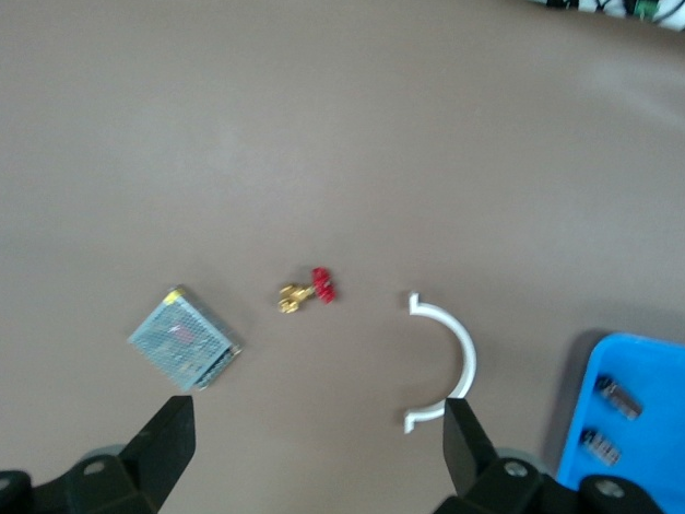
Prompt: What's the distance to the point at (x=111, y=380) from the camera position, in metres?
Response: 0.639 metres

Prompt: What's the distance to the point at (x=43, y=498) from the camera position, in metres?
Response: 0.102 metres

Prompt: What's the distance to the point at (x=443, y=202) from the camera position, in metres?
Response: 0.590 metres

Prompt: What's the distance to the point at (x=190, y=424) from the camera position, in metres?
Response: 0.153 metres

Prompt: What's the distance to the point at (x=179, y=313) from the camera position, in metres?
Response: 0.588 metres

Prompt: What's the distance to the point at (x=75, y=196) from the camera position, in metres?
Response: 0.617 metres

